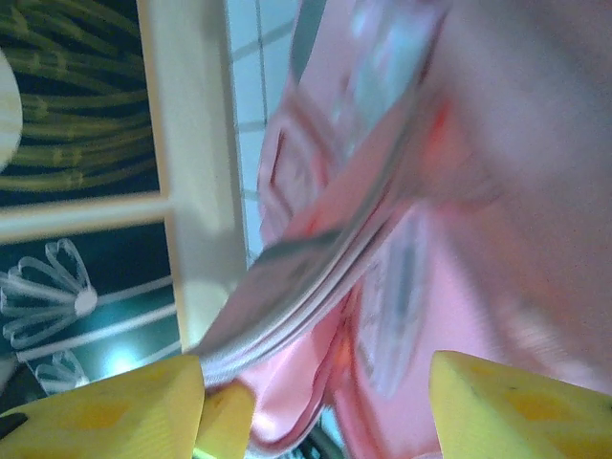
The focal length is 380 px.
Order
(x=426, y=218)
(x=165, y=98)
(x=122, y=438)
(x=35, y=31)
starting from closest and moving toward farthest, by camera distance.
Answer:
(x=122, y=438) → (x=426, y=218) → (x=35, y=31) → (x=165, y=98)

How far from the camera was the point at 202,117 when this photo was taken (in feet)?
2.03

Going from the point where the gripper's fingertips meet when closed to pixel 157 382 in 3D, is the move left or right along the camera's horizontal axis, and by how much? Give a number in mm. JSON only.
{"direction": "left", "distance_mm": 32}

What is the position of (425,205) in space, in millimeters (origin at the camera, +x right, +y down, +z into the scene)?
(57, -14, 181)

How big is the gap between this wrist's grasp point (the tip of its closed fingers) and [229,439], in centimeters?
12.2

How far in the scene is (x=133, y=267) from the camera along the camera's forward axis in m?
0.62

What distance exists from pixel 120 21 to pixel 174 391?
0.62 metres

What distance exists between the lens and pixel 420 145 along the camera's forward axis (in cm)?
17.4

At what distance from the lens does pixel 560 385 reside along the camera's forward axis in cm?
7.0

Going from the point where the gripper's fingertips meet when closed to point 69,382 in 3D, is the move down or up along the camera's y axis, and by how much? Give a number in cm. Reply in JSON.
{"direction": "down", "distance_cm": 20.2}

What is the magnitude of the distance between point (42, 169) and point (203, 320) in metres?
0.35

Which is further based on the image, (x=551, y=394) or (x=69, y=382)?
(x=69, y=382)

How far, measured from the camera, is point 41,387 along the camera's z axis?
0.57 metres

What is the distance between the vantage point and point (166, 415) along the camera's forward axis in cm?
7.3

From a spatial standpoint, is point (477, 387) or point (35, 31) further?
point (35, 31)

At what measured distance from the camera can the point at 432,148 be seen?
0.18 m

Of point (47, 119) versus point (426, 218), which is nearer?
point (426, 218)

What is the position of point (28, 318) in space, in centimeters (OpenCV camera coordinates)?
(-40.9, 12.6, 55.0)

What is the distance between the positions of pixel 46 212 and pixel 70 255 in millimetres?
71

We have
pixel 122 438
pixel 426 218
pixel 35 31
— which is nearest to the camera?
pixel 122 438

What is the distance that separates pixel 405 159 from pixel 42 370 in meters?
0.65

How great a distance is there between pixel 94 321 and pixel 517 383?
661 mm

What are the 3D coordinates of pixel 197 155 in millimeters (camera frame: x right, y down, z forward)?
(-181, -131, 630)

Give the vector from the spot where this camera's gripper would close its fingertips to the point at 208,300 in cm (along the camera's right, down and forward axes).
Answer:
(-18.0, 8.9, 60.2)

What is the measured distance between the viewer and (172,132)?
60.4cm

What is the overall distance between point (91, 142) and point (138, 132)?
68 mm

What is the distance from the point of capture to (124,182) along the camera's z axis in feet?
1.92
